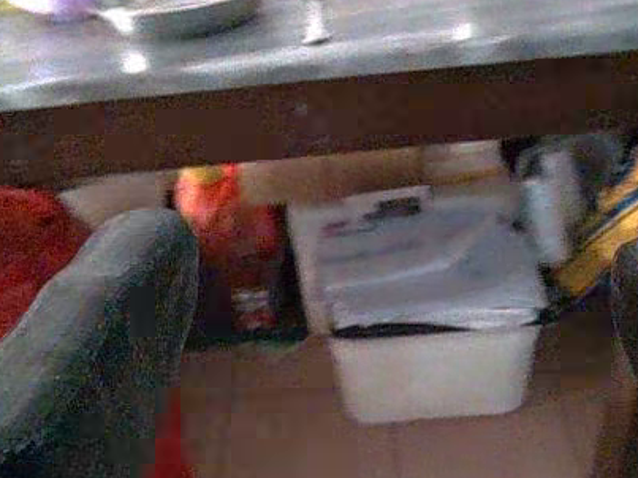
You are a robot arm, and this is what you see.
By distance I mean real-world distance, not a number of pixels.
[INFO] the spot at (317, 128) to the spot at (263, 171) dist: 21.1 inches
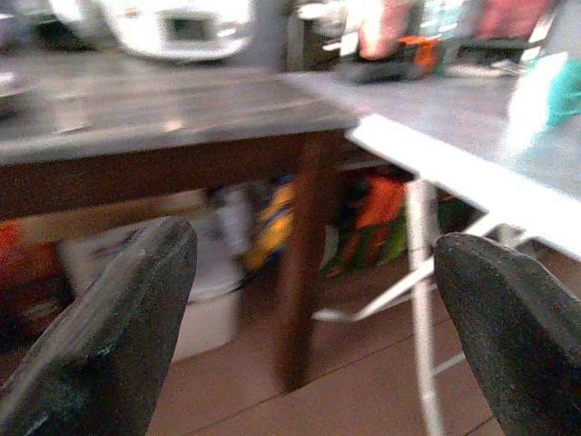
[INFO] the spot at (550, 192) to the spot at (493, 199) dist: 2.0 inches
